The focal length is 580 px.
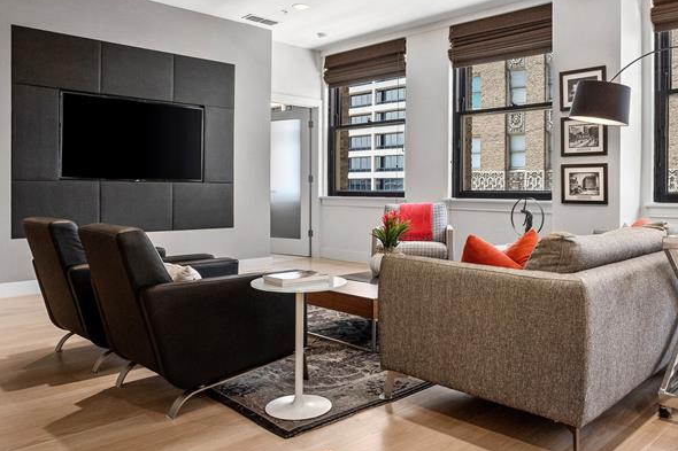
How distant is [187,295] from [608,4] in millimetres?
3942

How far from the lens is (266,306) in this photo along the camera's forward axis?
8.85 feet

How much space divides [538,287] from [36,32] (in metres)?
5.06

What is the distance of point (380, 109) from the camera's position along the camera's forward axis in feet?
24.3

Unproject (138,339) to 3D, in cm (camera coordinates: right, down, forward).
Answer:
(-81, 47, 259)

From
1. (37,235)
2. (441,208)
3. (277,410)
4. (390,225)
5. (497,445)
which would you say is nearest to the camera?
(497,445)

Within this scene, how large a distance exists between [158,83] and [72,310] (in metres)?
3.44

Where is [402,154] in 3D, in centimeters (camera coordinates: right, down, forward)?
(81, -88, 718)

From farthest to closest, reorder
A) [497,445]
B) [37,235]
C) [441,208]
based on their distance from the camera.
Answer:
[441,208] > [37,235] > [497,445]

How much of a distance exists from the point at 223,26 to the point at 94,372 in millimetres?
4462

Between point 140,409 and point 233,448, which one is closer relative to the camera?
point 233,448

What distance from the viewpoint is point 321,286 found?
8.00 ft

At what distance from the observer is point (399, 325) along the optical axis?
2.50 m

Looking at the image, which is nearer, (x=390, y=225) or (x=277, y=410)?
(x=277, y=410)

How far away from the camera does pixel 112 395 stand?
285 centimetres

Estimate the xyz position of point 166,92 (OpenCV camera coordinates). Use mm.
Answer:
(-1697, -1344, 6149)

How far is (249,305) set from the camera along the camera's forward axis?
8.67ft

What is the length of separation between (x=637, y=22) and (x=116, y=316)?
14.4 ft

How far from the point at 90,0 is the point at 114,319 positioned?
4.01 metres

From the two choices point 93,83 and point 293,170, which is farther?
point 293,170

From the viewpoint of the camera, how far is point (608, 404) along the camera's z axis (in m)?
2.03

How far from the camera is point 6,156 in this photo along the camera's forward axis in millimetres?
5273

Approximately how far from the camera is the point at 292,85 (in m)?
7.62
